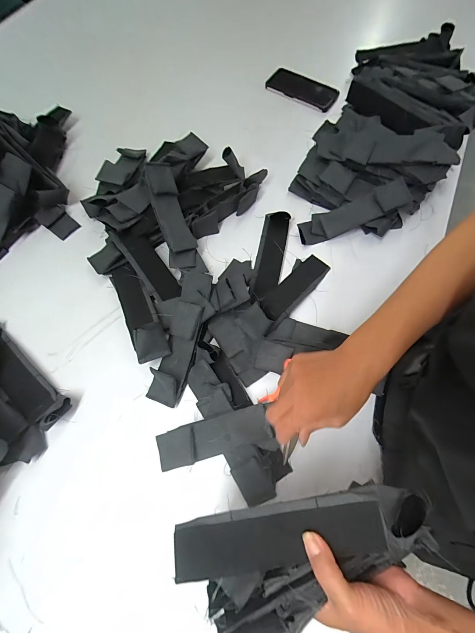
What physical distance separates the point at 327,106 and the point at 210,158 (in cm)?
29.9

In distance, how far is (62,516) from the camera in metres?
0.387

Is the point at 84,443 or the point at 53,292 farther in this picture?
the point at 53,292

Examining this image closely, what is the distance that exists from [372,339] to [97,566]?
44.9 centimetres

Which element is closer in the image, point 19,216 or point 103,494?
point 103,494

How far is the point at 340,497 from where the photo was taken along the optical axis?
0.873ft

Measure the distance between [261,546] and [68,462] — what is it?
1.001ft

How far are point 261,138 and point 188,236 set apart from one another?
0.478 m

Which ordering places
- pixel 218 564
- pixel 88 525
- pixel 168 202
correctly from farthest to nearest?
1. pixel 168 202
2. pixel 88 525
3. pixel 218 564

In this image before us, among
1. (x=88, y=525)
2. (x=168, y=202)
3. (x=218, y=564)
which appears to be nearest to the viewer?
(x=218, y=564)

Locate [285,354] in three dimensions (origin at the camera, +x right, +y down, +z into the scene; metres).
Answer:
(0.068, 0.054, 0.409)

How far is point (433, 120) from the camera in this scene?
0.475 meters

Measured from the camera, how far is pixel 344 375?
273 millimetres

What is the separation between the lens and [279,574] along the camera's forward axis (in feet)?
0.801

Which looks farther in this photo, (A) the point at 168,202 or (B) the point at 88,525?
(A) the point at 168,202

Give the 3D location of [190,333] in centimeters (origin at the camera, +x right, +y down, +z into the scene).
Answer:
(-6.8, 2.4, 41.6)

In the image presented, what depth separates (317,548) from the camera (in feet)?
0.798

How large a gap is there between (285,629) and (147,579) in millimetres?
247

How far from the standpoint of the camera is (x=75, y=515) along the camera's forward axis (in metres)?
0.391

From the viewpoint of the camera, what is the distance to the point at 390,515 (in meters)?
0.241

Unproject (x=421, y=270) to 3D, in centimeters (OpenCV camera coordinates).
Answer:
(19.0, -4.8, 29.7)

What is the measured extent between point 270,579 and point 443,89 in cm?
77.6

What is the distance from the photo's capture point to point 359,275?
19.72 inches
